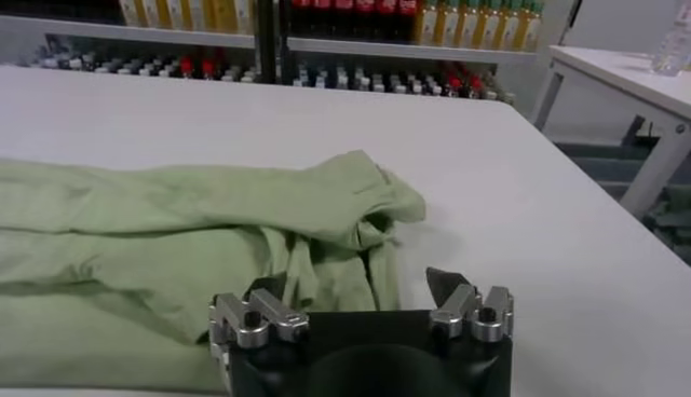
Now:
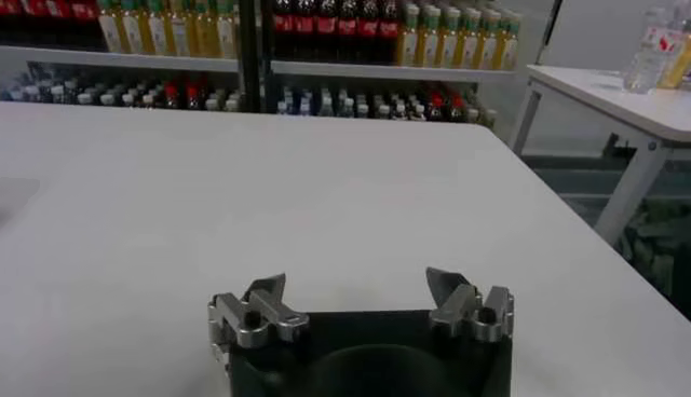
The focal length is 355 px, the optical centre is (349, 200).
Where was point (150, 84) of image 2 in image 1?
[166, 60]
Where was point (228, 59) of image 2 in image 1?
[244, 35]
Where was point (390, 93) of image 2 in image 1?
[407, 73]
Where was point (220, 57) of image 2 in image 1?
[236, 33]
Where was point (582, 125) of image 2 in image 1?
[603, 112]
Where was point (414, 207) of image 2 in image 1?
[433, 179]
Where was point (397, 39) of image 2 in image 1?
[416, 16]
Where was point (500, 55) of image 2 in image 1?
[522, 35]
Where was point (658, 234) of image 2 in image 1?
[677, 224]
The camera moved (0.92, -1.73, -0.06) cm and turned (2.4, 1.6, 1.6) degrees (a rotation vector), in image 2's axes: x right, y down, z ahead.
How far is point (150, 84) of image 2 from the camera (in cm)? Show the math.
Same point in image 1: (166, 60)
Lens distortion: small
Without the rotation = (166, 60) rotated by (-2.4, -1.6, -1.6) degrees = (153, 80)
Disparity in y = 80 − 84 = -4 px, too small to triangulate
Depth by eye ≈ 138.0 cm
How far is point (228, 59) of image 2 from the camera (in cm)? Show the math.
Same point in image 1: (244, 35)
Lens distortion: small
Without the rotation = (244, 35) rotated by (-2.4, -1.6, -1.6) degrees = (231, 54)
Disparity in y = 54 − 59 = -5 px, too small to triangulate
Depth by eye ≈ 119.9 cm
